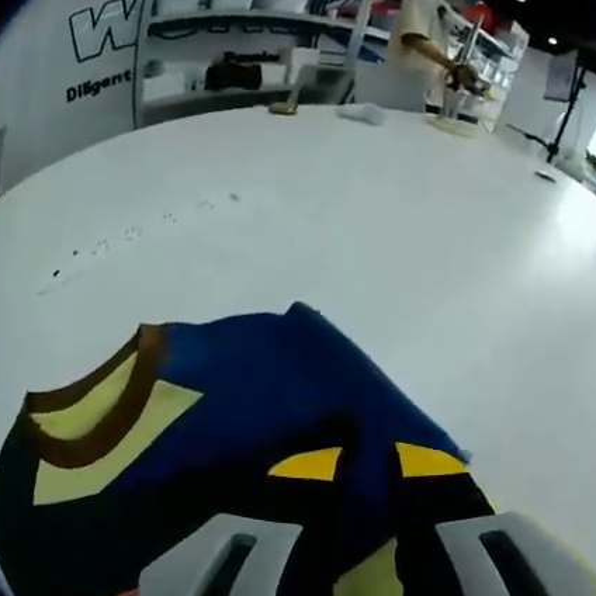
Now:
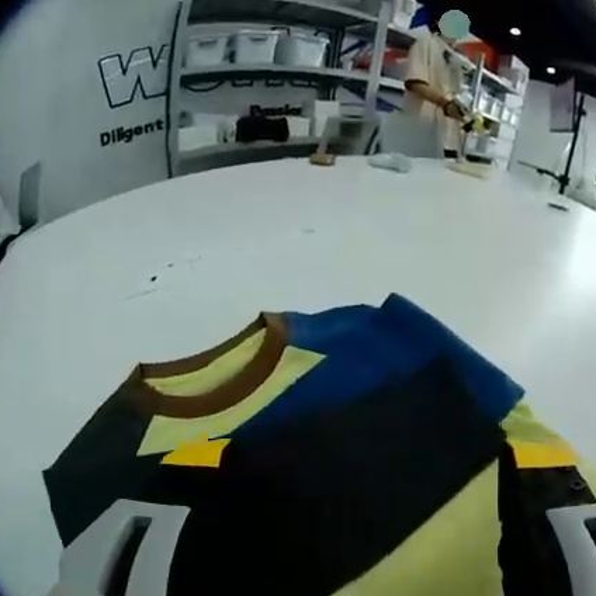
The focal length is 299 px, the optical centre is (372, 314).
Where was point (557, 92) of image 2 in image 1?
[556, 62]
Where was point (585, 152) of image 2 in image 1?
[579, 125]
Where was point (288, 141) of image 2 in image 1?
[260, 88]
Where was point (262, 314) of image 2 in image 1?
[140, 327]
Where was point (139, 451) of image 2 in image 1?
[34, 500]
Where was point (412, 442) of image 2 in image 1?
hidden
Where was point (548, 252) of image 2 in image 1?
[531, 231]
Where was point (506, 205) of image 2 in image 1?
[487, 170]
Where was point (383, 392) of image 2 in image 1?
[264, 459]
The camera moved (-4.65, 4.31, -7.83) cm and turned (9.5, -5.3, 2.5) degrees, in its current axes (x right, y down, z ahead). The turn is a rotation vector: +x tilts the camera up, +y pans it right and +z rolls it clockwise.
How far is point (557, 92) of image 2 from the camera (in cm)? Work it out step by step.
Match in image 1: (556, 62)
Lens distortion: too large to triangulate
Estimated depth ≈ 128.9 cm
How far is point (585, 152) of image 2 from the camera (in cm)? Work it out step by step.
Match in image 1: (579, 125)
Lens distortion: too large to triangulate
Estimated depth ≈ 351.4 cm
